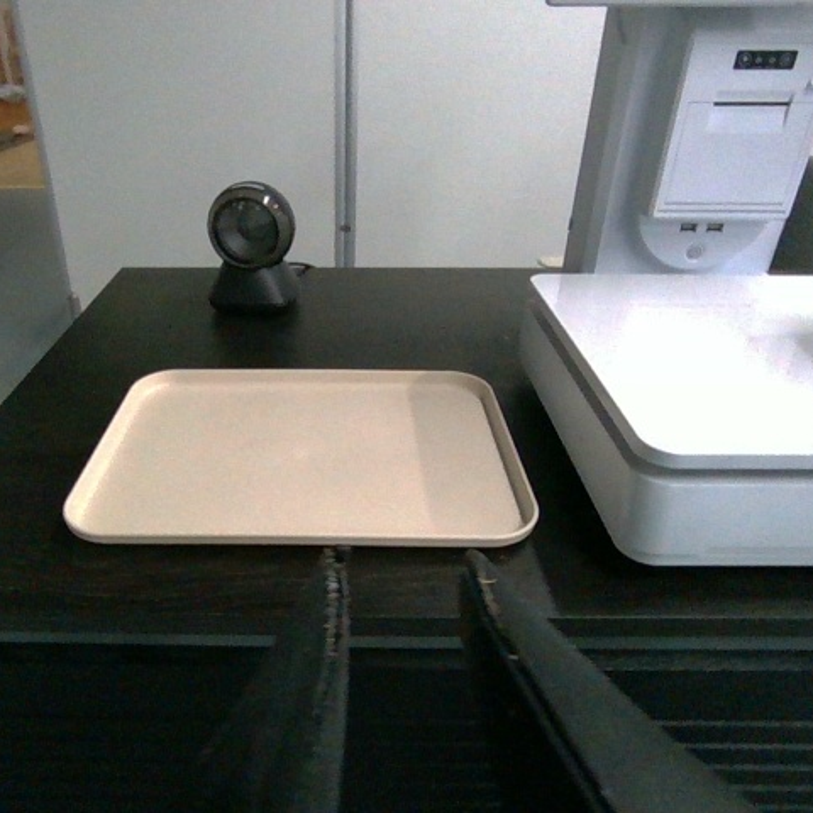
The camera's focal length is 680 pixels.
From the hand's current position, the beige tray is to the left.
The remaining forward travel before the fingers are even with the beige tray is 34.4 cm.
